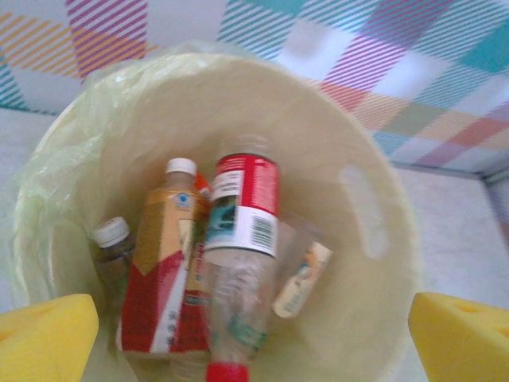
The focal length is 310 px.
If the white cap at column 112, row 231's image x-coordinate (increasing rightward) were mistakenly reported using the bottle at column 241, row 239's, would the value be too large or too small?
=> Too large
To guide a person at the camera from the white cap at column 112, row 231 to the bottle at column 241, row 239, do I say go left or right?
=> Right
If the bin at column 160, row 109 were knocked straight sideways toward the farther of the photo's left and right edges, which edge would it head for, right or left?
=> Right
